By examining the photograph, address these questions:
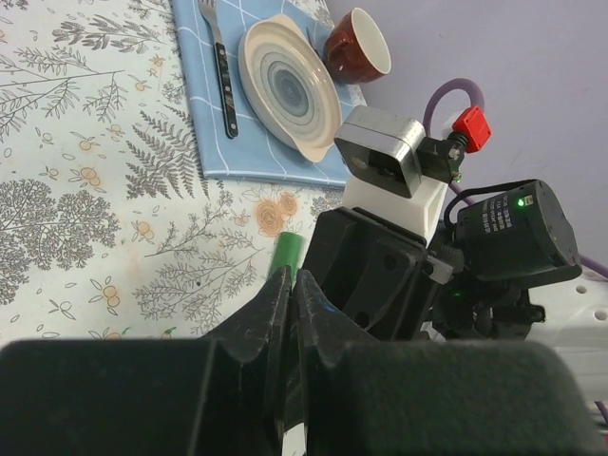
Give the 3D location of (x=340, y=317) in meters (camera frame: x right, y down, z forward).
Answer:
(0.011, 0.022, 0.094)

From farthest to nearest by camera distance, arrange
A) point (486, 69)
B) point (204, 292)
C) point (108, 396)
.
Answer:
1. point (486, 69)
2. point (204, 292)
3. point (108, 396)

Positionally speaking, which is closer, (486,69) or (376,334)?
(376,334)

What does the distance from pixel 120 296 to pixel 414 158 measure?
0.782 ft

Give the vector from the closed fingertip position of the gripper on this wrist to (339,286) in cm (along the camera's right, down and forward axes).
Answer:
(2.6, 1.3, 6.3)

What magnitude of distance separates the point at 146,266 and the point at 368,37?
1.679 ft

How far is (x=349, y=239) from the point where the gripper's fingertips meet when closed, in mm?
66

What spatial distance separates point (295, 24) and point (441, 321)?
0.50m

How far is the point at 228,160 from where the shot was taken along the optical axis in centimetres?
39.6

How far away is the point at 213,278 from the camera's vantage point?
35.5cm

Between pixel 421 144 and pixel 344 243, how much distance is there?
65mm

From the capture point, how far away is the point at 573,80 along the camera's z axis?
1.839ft

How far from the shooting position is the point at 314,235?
0.21m

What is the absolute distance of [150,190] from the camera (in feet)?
1.08

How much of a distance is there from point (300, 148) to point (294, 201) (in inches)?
2.62

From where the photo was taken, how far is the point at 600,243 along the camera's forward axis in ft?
1.96

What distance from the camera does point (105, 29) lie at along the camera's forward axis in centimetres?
34.0

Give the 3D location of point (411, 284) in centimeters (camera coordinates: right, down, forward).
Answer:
(5.9, 2.7, 19.0)

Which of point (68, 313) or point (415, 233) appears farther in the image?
point (68, 313)

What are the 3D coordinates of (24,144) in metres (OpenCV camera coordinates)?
(-0.197, -0.063, 0.266)

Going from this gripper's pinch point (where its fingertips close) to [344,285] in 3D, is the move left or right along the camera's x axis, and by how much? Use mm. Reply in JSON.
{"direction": "right", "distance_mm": 29}

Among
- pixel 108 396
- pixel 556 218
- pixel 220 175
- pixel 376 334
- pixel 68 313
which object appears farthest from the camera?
pixel 220 175

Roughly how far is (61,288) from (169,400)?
0.911 ft

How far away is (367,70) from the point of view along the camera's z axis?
0.58 meters

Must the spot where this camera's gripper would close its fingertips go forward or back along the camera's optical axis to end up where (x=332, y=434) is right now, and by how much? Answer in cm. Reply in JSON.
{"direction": "back", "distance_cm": 10.8}

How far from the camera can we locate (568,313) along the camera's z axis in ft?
0.91

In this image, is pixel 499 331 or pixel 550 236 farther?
pixel 499 331
